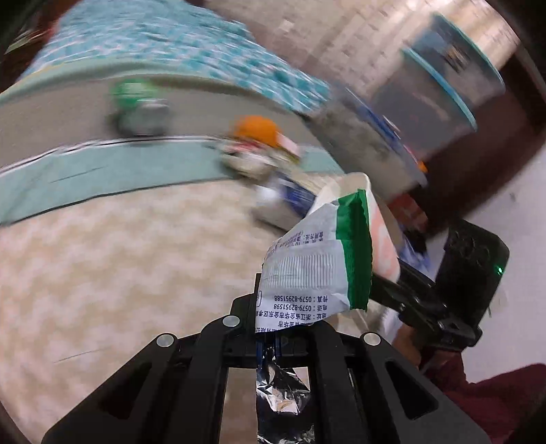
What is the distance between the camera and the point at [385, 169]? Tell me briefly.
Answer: 60.8 cm from the camera.
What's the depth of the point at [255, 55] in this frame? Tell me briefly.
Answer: Its depth is about 84.8 cm.
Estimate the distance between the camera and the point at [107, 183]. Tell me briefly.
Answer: Close to 16.0 cm.
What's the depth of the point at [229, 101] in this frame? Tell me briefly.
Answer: Its depth is about 40.9 cm.
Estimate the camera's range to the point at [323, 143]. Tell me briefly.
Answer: Estimated at 71.0 cm.
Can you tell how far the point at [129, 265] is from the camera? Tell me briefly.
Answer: That's 13.9 cm.
